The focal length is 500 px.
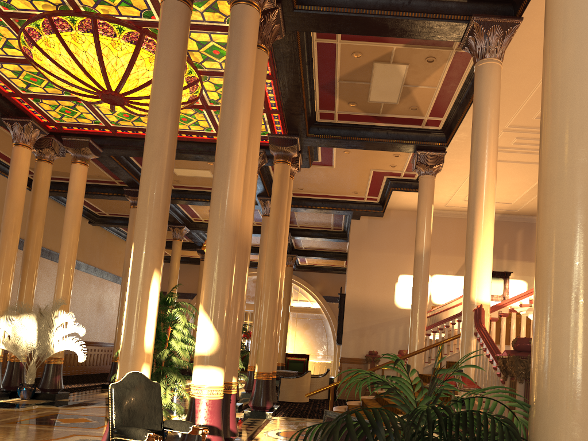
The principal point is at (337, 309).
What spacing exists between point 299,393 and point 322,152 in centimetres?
637

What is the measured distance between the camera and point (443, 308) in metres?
13.8

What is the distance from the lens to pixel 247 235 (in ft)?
21.2

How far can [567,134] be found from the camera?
2.17 metres

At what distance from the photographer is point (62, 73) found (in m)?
8.34

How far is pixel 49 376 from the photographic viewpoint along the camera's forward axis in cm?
1091

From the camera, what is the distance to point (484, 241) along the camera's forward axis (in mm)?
6408

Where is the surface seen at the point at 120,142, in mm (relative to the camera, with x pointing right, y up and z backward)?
(-5113, 3958, -11851)

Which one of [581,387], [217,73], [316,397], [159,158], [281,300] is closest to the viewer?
[581,387]

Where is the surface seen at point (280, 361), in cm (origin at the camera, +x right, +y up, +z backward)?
(-235, -234, -2251)

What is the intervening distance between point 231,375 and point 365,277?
34.6ft

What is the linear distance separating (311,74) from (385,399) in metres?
5.83

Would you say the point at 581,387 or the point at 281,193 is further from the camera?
the point at 281,193

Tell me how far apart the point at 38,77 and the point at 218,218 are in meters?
6.65

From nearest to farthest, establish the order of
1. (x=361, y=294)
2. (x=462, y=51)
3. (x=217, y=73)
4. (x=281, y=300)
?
(x=462, y=51) → (x=217, y=73) → (x=281, y=300) → (x=361, y=294)

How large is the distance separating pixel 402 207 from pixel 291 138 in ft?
21.7

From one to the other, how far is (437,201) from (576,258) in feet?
45.7

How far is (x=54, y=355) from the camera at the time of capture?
433 inches

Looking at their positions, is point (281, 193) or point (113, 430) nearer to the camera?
point (113, 430)

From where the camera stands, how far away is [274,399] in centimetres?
1097

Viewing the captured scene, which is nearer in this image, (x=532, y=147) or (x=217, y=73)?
(x=217, y=73)

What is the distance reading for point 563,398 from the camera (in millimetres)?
2045

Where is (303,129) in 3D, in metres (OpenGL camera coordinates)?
(-0.66, 3.68, -10.20)
